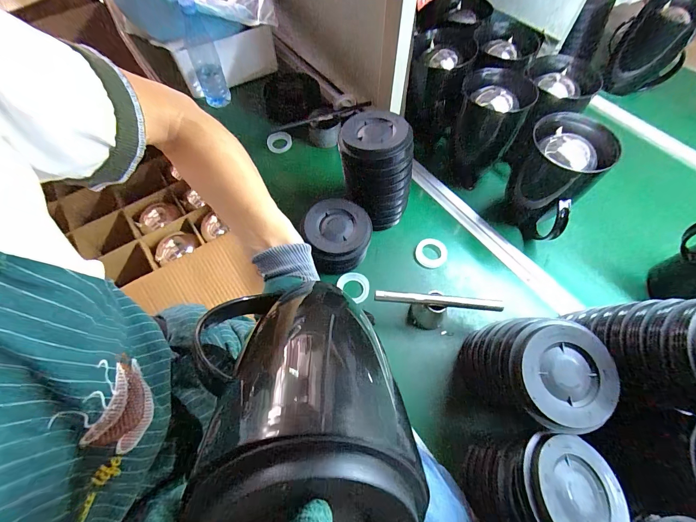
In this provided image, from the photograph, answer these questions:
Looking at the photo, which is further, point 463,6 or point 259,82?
point 259,82

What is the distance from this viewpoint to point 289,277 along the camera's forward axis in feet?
1.086

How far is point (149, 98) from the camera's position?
1.022 ft

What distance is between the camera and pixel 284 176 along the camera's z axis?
2.948 ft

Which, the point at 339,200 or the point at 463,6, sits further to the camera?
the point at 463,6

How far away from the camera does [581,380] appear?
0.358 m

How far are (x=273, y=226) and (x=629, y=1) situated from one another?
158.0cm

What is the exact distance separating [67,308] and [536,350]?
0.441m

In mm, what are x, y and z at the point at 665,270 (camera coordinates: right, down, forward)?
(542, 16, 540)

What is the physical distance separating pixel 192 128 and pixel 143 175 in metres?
0.575

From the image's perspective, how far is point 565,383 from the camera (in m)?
0.358

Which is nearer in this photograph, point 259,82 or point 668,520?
point 668,520

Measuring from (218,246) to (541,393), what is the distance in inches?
23.84

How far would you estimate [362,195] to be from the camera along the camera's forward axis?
583mm

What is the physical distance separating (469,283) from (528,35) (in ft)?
2.119

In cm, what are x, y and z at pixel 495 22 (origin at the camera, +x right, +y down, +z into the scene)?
(31.3, -50.5, 66.8)

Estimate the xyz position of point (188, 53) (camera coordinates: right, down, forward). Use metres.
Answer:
(-0.365, -0.476, 0.724)

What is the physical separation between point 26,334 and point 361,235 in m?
0.411

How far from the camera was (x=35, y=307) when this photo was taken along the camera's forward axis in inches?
7.34

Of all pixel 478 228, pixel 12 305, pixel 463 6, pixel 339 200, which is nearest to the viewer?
pixel 12 305

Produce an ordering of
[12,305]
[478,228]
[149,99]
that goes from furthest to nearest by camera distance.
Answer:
[478,228], [149,99], [12,305]

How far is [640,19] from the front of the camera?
74.5 centimetres

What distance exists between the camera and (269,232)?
34.3cm
